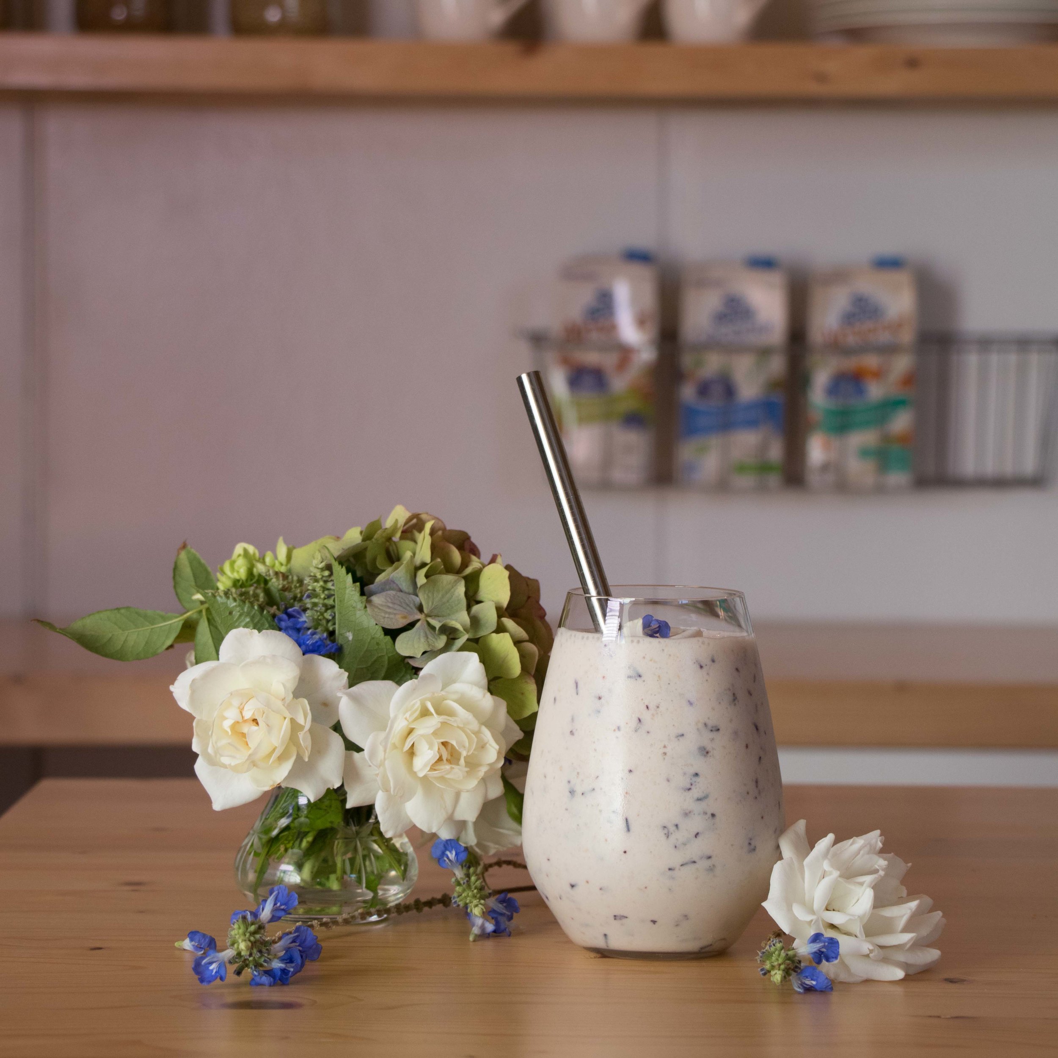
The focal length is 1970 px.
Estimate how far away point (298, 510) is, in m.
1.578
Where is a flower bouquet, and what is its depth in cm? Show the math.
Position in the image: (350, 701)
Opposite edges: (50, 625), (524, 765)
Size in pixels = √((524 − 50)² + (765 − 625)²) = 494 px
Real size ≈ 17.6 cm
Distance = focal length × real size / size in pixels = 1970 × 17.6 / 494 = 70.2 cm
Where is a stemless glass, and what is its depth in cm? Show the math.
Position in the image: (655, 775)
Opposite edges: (648, 957), (658, 588)
Size in pixels = √((658 − 648)² + (957 − 588)²) = 369 px
Real size ≈ 12.3 cm
Distance = focal length × real size / size in pixels = 1970 × 12.3 / 369 = 65.7 cm
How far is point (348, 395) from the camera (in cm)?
156.9
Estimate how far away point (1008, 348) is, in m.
1.545
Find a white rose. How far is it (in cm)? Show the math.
Position in the image: (428, 746)
Opposite edges: (379, 822), (483, 665)
Size in pixels = √((483 − 379)² + (822 − 665)²) = 188 px
Real size ≈ 6.5 cm
Distance = focal length × real size / size in pixels = 1970 × 6.5 / 188 = 68.1 cm
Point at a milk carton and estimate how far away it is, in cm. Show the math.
Position in the image: (606, 367)
Opposite edges: (606, 257), (608, 483)
Size in pixels = √((608 − 606)² + (483 − 257)²) = 226 px
Real size ≈ 17.2 cm
Distance = focal length × real size / size in pixels = 1970 × 17.2 / 226 = 149.9 cm
